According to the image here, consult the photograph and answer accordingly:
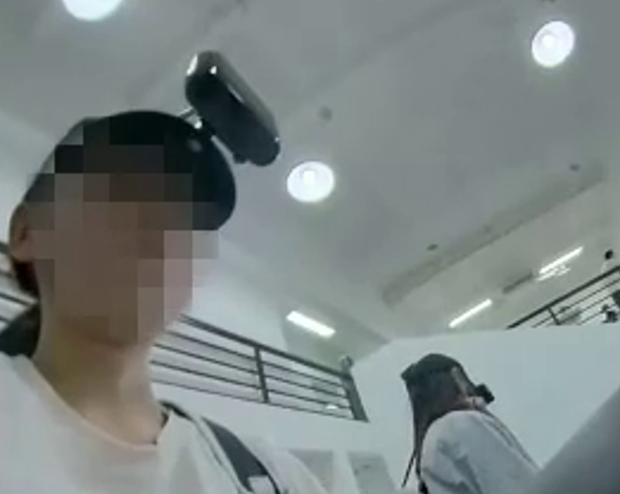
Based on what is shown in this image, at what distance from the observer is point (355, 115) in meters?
4.809

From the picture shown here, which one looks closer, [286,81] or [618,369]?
[618,369]

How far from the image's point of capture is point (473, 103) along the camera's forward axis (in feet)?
15.362

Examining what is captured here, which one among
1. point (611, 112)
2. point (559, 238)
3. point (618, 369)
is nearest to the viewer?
point (618, 369)

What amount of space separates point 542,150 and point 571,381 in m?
3.782

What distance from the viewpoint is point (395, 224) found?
5.872m

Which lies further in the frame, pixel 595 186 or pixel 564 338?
pixel 595 186

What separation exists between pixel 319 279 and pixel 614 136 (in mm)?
5363

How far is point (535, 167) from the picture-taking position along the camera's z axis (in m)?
5.241

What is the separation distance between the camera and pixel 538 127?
15.787 ft

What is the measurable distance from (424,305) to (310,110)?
13.875 feet

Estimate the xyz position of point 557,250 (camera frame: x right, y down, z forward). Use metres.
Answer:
(4.884, -0.261, 6.449)

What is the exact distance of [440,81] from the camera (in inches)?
178.43

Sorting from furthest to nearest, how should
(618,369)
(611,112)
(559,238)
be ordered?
(559,238) → (611,112) → (618,369)

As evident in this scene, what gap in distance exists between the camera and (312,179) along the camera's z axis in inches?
175.51

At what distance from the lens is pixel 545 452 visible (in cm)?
267.3

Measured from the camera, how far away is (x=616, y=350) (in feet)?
9.032

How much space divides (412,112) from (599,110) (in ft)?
9.225

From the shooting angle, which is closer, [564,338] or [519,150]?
[564,338]

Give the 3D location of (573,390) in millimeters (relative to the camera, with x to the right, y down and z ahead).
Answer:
(2623, 1355, 2809)

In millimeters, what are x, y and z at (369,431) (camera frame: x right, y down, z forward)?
(592, 2217, 4125)

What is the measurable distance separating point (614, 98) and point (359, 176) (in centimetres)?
387.5

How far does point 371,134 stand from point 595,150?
3599mm
